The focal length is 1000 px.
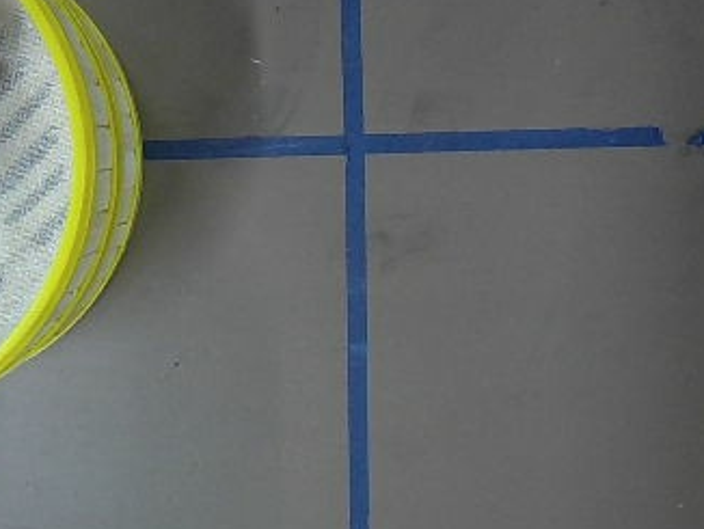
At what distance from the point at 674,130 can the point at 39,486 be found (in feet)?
1.21

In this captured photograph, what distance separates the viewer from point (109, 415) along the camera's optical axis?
508mm

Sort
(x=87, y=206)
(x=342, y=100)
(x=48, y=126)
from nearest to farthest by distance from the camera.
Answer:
(x=87, y=206) → (x=48, y=126) → (x=342, y=100)

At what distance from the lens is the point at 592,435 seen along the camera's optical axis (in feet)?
1.71

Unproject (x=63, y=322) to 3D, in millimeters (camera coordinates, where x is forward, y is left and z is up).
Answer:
(429, 125, -25)

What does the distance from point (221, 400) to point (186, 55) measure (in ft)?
0.57

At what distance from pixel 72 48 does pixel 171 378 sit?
0.20m

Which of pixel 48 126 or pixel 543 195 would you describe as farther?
pixel 543 195

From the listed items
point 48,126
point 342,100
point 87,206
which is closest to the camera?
point 87,206

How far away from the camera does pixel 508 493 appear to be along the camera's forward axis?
52.4 cm

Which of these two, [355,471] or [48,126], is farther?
[355,471]

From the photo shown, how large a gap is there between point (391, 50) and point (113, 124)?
0.480ft

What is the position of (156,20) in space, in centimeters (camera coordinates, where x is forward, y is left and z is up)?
(48.2, 9.6, 12.0)

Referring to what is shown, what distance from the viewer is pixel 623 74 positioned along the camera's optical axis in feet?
1.63

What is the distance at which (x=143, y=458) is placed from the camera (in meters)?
0.51

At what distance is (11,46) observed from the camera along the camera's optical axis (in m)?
0.40

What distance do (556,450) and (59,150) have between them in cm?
29.1

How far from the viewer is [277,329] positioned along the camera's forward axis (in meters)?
0.51

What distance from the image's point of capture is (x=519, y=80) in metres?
0.49

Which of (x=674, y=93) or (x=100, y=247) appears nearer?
(x=100, y=247)

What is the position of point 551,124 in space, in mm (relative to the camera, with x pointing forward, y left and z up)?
(498, -99, 70)

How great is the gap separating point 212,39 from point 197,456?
0.694 ft

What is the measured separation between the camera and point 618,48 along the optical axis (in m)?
0.49
